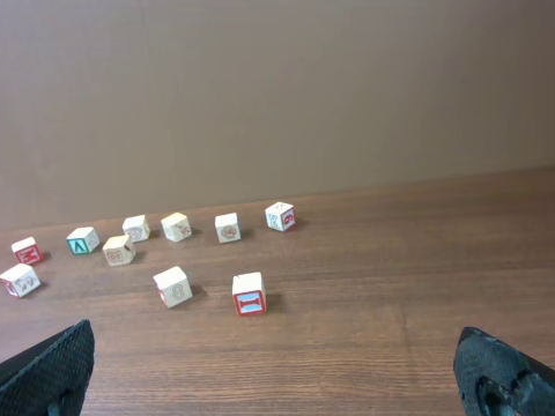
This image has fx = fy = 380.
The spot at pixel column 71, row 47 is 283 mm above the tabletop.
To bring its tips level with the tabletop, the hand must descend 186 mm.
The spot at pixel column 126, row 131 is 148 mm above the tabletop.
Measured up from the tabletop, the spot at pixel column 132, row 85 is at 216 mm.
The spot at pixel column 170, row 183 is 49 mm above the tabletop.
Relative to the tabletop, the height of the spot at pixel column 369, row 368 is 0 mm.
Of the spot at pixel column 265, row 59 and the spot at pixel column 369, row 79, the spot at pixel column 369, row 79 is lower.
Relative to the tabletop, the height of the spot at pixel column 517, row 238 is 0 mm.
